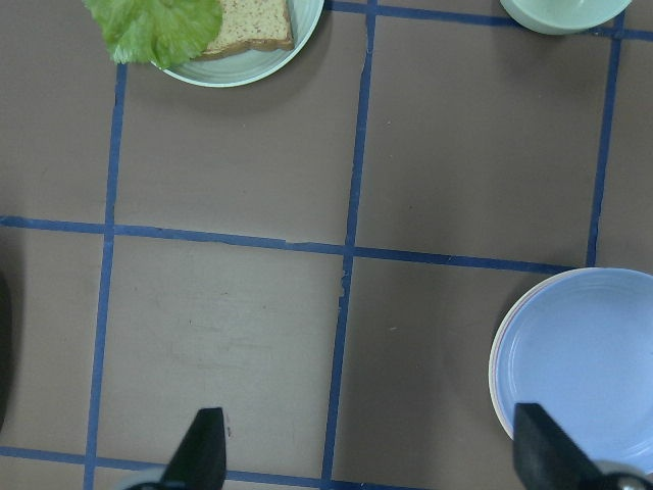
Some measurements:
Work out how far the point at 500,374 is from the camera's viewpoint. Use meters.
0.46 m

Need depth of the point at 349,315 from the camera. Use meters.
0.48 m

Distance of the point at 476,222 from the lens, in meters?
0.48 m

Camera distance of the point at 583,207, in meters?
0.47 m

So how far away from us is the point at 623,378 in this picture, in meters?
0.47 m

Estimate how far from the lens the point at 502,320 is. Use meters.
0.48 m

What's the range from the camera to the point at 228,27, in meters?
0.46 m

